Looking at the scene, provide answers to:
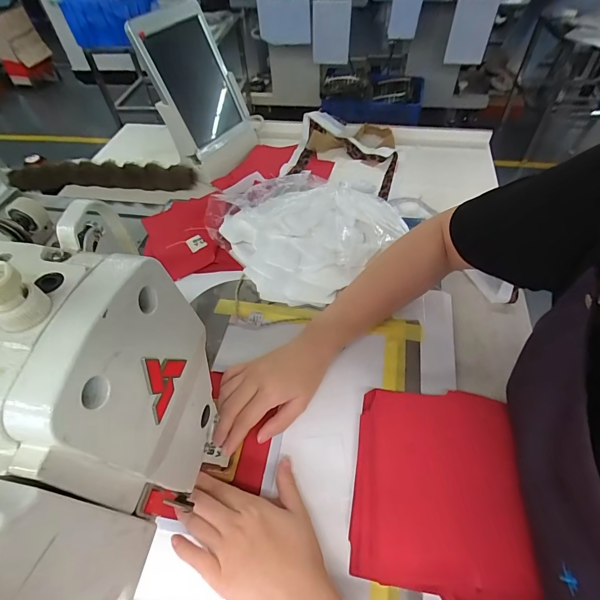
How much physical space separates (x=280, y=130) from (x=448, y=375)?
0.650 metres

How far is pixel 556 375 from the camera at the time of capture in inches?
10.62

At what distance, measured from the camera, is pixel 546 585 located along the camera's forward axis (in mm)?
244

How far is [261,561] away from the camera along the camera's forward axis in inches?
10.43

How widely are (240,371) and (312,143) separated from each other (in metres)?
0.551

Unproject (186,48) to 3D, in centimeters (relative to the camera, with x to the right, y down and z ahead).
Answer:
(-18.3, -40.3, 60.0)

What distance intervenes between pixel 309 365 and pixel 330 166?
18.90 inches

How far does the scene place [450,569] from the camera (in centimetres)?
26.7

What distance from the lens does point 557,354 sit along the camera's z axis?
0.276 metres

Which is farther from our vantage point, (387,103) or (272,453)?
(387,103)

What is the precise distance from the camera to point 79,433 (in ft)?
0.451

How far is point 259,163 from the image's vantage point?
2.308 feet

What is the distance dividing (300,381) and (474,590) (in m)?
0.219

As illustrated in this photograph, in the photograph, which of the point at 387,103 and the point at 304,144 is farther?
the point at 387,103

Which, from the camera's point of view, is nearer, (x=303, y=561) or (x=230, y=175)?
(x=303, y=561)

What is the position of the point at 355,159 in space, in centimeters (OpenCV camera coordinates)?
(11.1, -28.1, 73.5)

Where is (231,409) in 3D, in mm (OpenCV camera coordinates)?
(-68, 108, 347)

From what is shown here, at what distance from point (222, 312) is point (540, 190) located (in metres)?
0.375

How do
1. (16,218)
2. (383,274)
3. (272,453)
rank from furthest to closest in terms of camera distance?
(383,274)
(272,453)
(16,218)

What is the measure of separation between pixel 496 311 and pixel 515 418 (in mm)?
182

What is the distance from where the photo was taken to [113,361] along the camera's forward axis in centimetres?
15.5

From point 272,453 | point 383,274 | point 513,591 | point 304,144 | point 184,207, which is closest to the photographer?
point 513,591

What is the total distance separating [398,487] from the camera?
307mm
